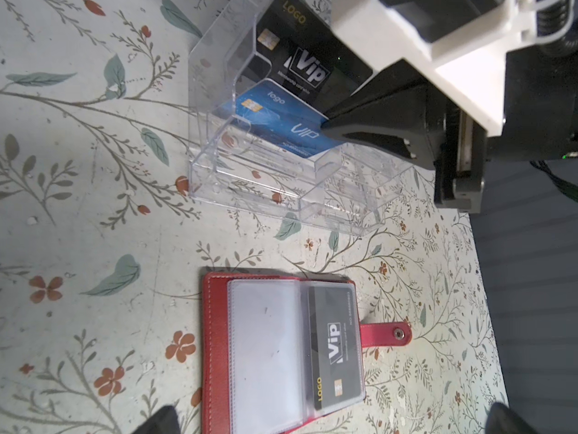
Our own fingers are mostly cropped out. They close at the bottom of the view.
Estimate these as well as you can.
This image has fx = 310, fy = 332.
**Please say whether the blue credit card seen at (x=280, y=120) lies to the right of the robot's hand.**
no

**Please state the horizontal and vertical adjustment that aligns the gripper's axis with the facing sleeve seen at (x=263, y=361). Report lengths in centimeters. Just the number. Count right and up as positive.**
[-4, -7]

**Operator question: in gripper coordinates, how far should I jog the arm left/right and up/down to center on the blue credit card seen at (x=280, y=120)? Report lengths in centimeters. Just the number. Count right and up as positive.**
[-3, 6]

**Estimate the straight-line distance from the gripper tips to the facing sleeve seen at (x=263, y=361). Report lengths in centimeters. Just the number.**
12

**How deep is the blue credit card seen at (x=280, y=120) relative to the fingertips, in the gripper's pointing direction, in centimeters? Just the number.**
17

